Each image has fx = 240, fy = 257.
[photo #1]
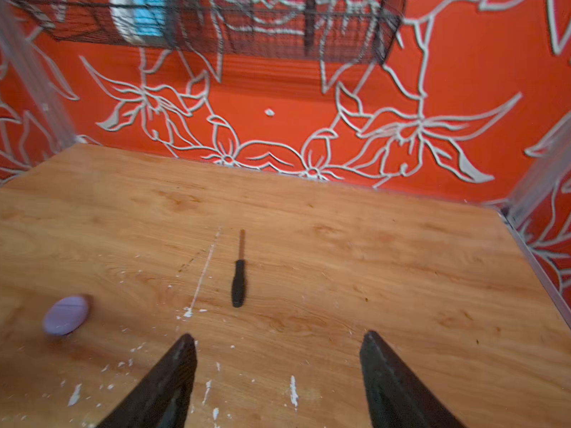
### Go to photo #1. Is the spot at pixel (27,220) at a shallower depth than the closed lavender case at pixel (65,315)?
No

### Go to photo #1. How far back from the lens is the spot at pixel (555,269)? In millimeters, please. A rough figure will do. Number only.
468

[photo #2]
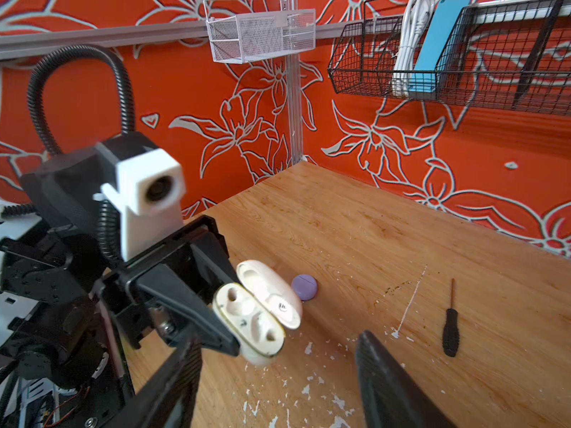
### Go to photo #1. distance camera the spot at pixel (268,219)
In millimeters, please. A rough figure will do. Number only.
495

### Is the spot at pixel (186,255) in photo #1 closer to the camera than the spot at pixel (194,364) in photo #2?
No

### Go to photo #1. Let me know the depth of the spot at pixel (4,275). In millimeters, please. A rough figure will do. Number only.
383

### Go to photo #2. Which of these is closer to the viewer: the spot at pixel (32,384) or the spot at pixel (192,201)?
spot at pixel (32,384)

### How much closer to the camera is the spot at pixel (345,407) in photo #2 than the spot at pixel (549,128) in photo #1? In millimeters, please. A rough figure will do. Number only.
137

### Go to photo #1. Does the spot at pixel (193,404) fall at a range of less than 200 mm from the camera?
No

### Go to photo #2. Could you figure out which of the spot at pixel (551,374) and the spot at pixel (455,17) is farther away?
spot at pixel (455,17)

